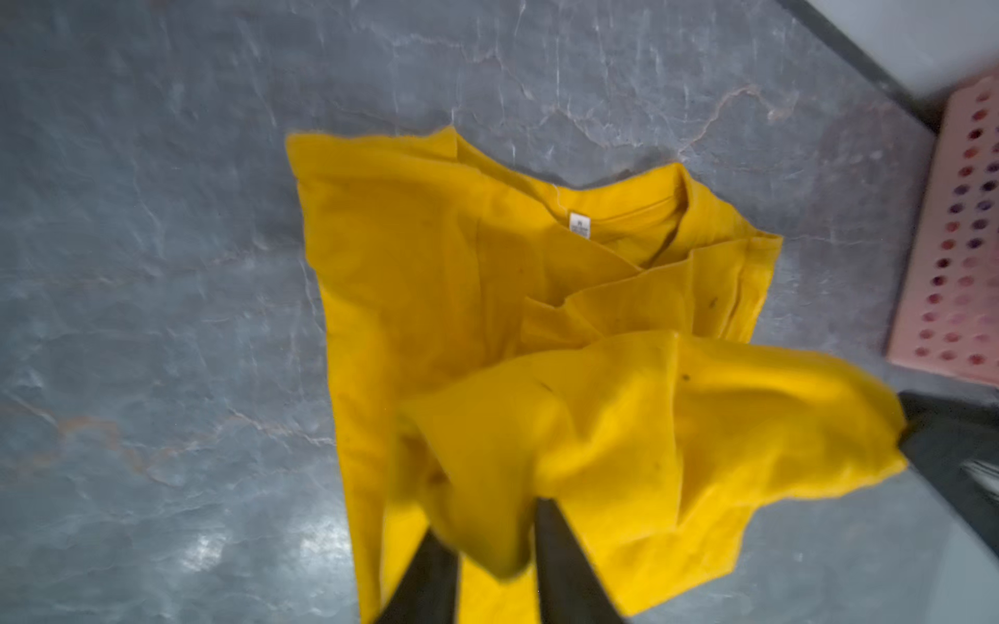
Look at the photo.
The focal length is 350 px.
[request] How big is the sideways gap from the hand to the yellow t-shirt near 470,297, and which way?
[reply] 1.2 centimeters left.
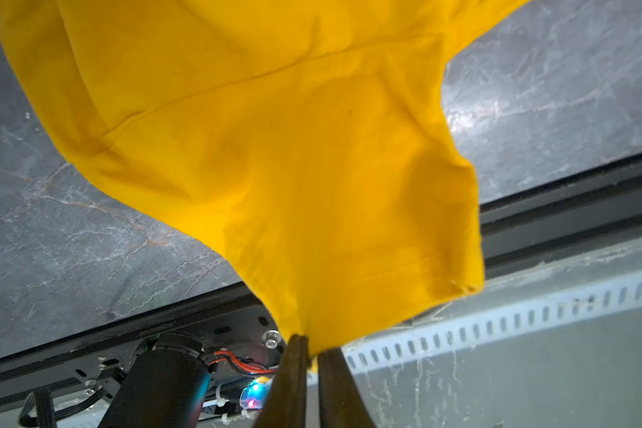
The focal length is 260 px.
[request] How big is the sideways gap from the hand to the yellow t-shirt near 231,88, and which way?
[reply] 4.3 centimeters left.
